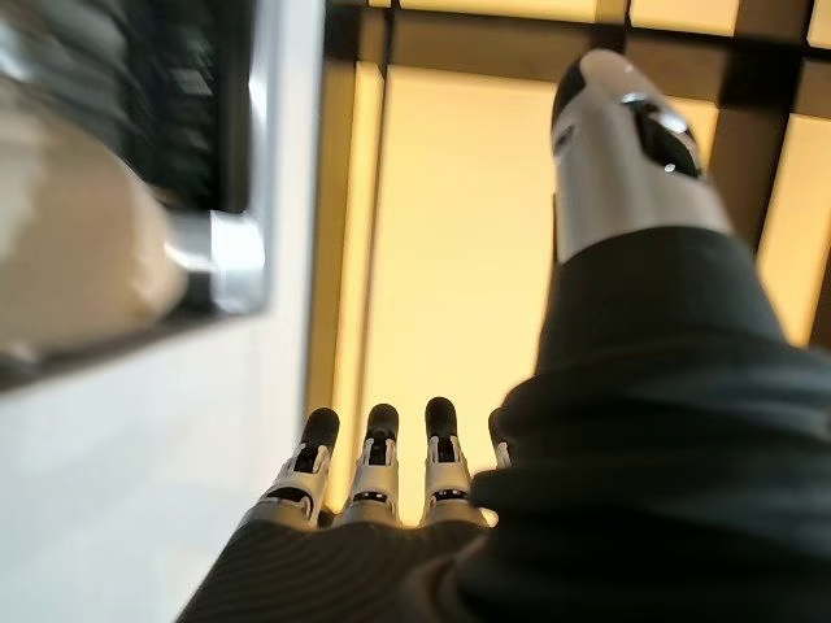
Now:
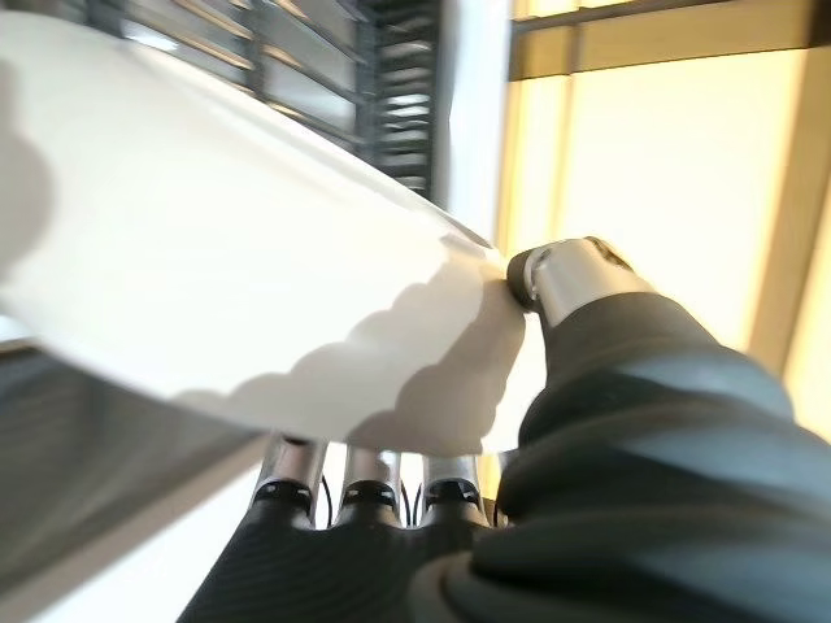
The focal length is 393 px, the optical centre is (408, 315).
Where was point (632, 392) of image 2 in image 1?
on the gripper
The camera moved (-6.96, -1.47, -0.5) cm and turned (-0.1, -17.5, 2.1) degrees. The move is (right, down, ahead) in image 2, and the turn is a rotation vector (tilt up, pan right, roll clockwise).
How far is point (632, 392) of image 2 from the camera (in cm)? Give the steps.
Match in image 1: it moves with the camera, so can't triangulate
Depth ≈ 5.1 cm
